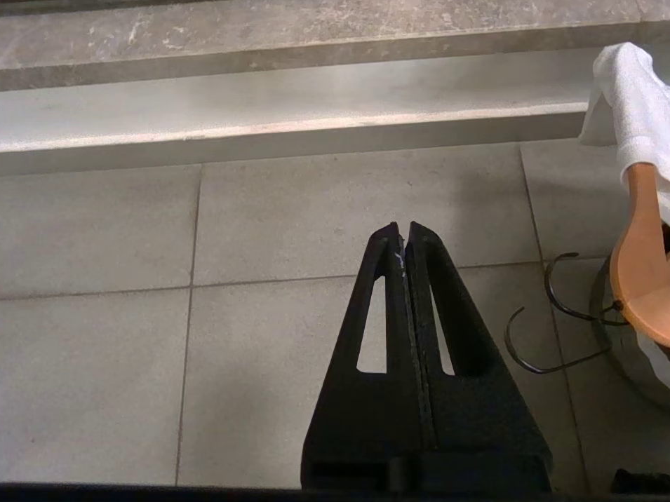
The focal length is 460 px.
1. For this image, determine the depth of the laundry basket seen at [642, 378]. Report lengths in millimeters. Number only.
658
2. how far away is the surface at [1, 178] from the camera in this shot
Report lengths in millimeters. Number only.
875
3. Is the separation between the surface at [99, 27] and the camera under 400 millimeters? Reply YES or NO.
NO.
